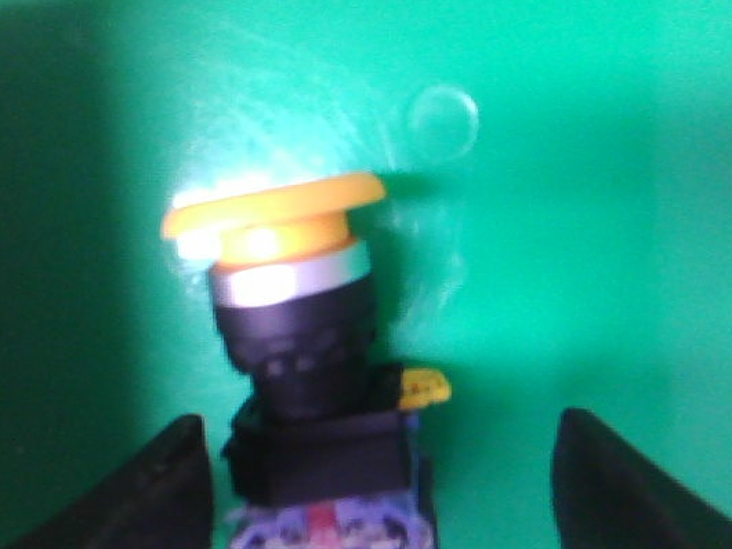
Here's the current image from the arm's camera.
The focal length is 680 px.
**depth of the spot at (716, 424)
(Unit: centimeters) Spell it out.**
fifteen centimetres

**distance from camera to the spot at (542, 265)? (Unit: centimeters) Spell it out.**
fourteen centimetres

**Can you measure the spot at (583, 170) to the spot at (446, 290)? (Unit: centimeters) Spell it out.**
four centimetres

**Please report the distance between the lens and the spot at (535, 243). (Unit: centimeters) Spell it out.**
fourteen centimetres

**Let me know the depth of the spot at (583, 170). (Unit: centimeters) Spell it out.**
fourteen centimetres

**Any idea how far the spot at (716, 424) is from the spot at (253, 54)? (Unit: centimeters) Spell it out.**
thirteen centimetres

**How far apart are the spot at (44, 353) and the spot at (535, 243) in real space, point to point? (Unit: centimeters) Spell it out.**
eleven centimetres

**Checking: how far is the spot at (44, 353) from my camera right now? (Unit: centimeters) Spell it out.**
fifteen centimetres

